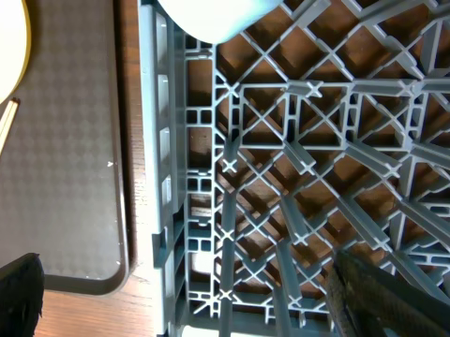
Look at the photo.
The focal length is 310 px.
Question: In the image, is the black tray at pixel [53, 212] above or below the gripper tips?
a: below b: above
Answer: b: above

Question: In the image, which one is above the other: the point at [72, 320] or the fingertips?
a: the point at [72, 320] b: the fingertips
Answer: b: the fingertips

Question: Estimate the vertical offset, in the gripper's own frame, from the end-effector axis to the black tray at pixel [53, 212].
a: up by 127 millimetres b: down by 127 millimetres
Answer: b: down by 127 millimetres

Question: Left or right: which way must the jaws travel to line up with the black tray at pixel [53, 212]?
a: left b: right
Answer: a: left

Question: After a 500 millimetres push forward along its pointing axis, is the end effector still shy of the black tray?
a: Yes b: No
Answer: b: No

